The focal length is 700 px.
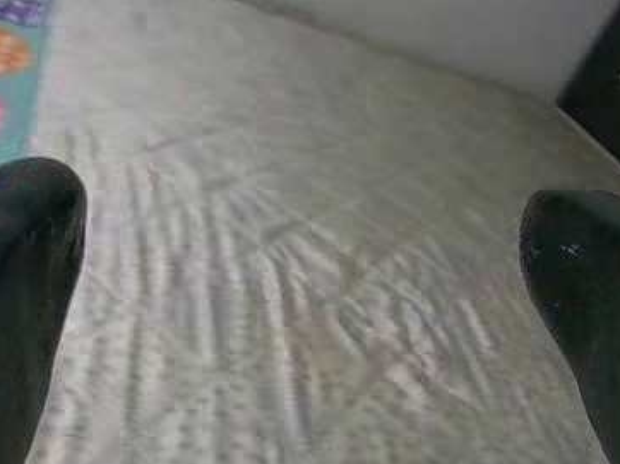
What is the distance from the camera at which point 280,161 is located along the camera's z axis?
0.91m

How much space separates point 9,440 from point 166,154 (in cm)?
75.2

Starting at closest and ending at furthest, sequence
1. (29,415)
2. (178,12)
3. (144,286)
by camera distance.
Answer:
(29,415) → (144,286) → (178,12)

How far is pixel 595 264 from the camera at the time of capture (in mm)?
88

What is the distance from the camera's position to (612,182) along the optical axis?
4.670ft

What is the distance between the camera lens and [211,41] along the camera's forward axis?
3.772ft

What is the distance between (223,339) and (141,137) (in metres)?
0.31

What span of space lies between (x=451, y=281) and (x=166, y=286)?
36.7cm

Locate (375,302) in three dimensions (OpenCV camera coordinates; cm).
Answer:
(6.9, 7.3, 75.1)

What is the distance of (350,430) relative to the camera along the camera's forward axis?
0.59m

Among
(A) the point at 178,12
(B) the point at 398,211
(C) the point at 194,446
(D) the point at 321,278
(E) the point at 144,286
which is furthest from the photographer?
(A) the point at 178,12

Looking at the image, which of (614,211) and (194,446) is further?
(194,446)

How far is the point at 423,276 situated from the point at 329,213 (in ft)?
0.44

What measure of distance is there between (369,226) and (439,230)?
0.12m

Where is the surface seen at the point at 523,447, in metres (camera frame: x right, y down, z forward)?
(0.191, 0.193, 0.665)

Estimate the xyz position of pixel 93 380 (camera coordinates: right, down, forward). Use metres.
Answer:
(-0.161, 0.110, 0.520)

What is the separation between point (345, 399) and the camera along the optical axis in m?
0.62

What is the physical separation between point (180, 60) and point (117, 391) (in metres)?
0.64

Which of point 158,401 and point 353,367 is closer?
point 158,401

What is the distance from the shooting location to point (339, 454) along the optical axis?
56.6 cm

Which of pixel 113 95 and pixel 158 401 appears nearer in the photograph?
pixel 158 401

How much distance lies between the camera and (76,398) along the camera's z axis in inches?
19.78

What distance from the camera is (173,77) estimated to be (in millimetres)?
975
